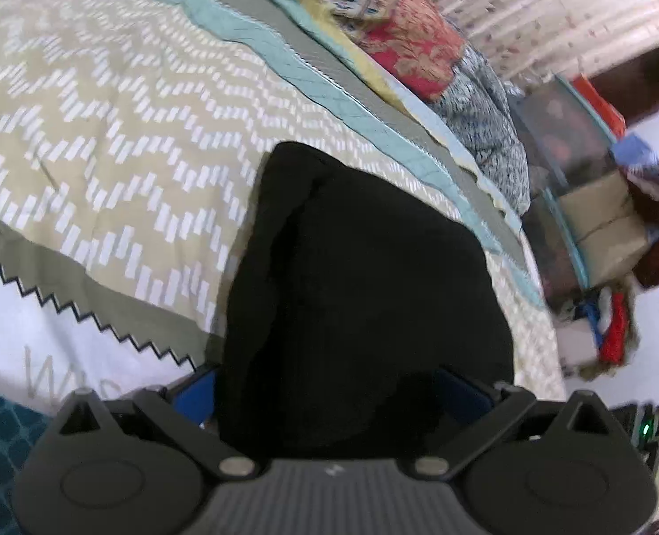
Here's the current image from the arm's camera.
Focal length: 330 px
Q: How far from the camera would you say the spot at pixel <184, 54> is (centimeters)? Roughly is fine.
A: 19 centimeters.
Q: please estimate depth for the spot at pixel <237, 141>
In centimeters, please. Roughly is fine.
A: 20 centimeters.
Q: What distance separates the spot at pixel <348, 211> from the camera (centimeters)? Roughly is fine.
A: 17 centimeters.
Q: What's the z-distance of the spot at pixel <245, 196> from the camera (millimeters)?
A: 182 millimeters.
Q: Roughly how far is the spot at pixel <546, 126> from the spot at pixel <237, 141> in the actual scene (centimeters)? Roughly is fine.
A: 128 centimeters.
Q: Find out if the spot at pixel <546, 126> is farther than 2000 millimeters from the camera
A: No.
